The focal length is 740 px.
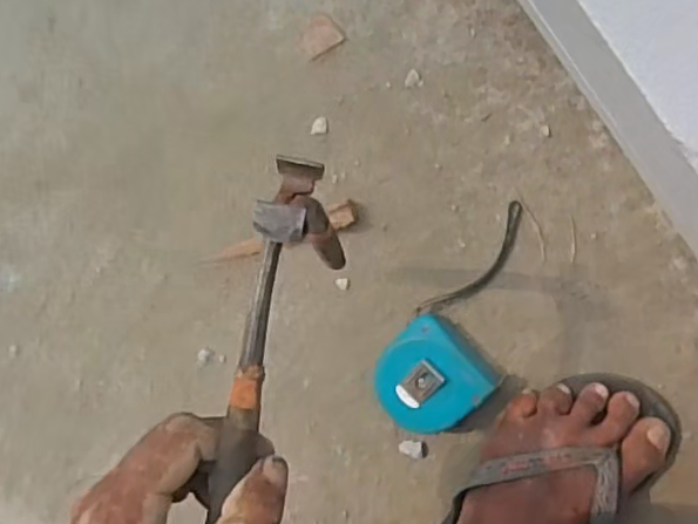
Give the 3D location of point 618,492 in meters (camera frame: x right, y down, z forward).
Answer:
(0.186, 0.159, 0.498)

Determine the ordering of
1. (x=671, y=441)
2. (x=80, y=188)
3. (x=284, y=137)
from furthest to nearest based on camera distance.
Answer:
(x=80, y=188) → (x=284, y=137) → (x=671, y=441)

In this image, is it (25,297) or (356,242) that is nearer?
(356,242)

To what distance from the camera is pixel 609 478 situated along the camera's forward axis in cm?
50.3

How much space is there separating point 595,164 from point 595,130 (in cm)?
2.5

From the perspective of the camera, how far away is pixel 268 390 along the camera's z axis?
622 millimetres

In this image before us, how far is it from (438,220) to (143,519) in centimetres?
31.9

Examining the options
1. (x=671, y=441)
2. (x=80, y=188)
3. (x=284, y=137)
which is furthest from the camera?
(x=80, y=188)

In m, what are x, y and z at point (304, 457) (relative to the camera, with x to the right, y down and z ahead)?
(-0.034, 0.159, 0.619)

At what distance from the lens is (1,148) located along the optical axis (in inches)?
26.56

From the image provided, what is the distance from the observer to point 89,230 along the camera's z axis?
0.66 meters

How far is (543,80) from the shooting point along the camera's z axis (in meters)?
0.54

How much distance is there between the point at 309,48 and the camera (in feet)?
1.92

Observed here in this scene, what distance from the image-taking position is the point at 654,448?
19.94 inches

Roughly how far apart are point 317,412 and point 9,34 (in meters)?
0.42

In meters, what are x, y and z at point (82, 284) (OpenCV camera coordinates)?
(-0.223, 0.018, 0.661)

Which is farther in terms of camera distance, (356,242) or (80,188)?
(80,188)

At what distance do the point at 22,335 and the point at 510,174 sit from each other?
44.1 cm

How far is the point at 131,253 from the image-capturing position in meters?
0.65

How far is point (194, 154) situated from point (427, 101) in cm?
20.0

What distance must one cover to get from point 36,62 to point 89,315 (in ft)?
0.73

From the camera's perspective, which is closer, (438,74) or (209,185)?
(438,74)

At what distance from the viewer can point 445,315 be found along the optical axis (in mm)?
571
